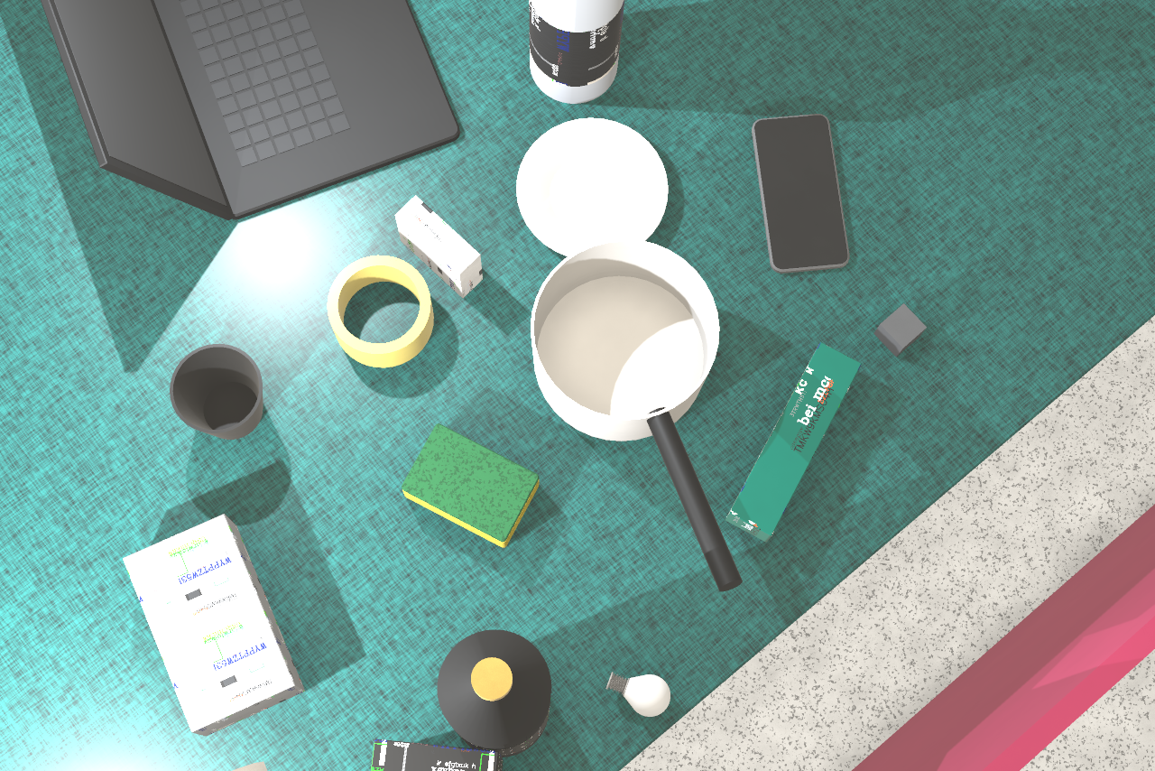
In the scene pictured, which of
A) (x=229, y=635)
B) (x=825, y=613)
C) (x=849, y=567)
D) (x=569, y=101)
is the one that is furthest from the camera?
(x=825, y=613)

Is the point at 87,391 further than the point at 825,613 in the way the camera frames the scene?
No

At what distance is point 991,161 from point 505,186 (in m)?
0.48

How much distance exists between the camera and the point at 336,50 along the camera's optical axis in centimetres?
166.5

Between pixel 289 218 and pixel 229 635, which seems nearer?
pixel 229 635

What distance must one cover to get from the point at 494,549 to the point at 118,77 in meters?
0.55

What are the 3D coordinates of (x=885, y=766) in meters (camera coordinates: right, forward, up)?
(0.349, 1.911, -0.432)

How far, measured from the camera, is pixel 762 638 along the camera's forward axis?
154.0 centimetres

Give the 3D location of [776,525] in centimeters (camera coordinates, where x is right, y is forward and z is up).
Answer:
(18.1, 153.0, -12.7)

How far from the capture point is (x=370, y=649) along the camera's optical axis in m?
1.53

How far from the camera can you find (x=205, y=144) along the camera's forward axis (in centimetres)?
163.1

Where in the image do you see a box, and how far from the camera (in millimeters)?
[213, 626], 1466 millimeters

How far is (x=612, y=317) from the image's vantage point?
1610 mm

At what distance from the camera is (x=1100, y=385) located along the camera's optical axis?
227.5 cm

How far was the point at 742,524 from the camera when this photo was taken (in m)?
1.54

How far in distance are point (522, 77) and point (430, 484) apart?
1.408ft

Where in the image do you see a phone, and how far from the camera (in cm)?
[799,193], 164.2 cm

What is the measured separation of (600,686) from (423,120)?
0.57 metres

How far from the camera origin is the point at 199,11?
167.1 cm
